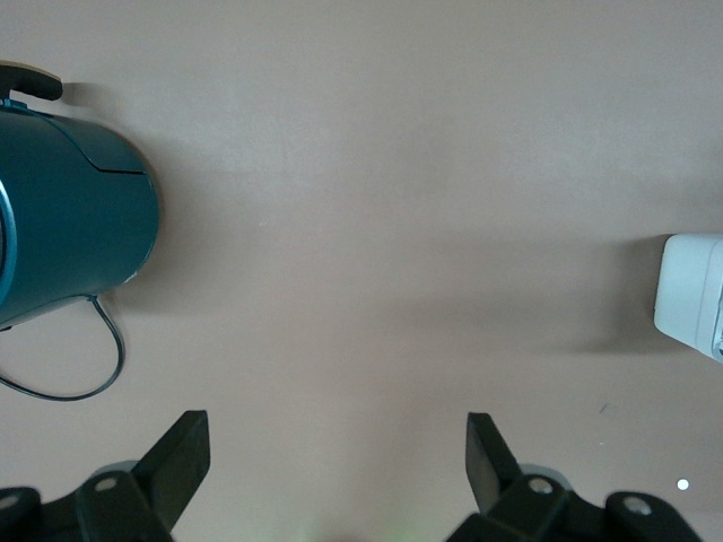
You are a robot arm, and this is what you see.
What's the distance to the spot at x=94, y=350 from the camera position, in meters? A rough figure will do. Format: JSON -> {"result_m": 0.63}
dist the spot at x=380, y=137 to the spot at x=94, y=350, in meters? A rough figure will do. Format: JSON -> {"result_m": 0.51}
Using depth, how far is the spot at x=97, y=352 from the spot at x=343, y=95, in meters? A rough figure will do. Format: JSON -> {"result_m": 0.51}
camera to the spot at x=233, y=267 distance pls
[meters] A rough figure will do. Format: JSON -> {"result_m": 0.61}
